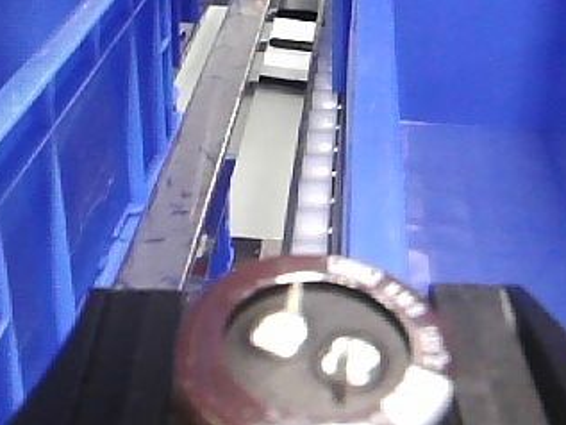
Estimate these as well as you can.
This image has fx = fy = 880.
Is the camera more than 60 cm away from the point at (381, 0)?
No.
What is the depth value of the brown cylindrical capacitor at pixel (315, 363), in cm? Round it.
9 cm.
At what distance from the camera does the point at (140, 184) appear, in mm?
555 mm.
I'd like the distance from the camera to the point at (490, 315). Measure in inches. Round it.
4 in.
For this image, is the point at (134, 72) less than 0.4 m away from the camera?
No.
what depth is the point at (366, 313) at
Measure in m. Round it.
0.10 m.
